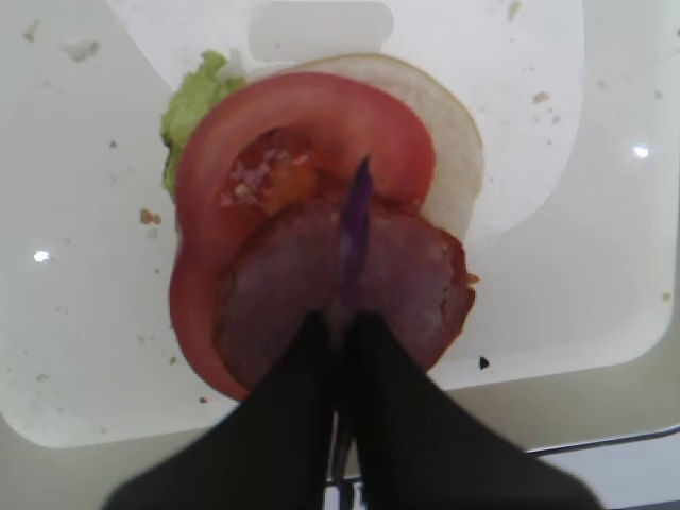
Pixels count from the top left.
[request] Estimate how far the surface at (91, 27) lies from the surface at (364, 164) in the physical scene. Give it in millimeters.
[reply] They're about 84 mm apart.
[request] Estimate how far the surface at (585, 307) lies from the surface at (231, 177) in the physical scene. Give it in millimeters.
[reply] They're about 123 mm apart.
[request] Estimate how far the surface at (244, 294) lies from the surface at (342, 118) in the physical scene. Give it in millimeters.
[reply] They're about 47 mm apart.
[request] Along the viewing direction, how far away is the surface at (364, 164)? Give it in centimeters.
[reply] Maybe 12.5 cm.
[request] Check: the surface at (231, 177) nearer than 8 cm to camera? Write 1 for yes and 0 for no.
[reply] 0
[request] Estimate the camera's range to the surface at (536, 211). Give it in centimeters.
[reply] I'd estimate 16.1 cm.
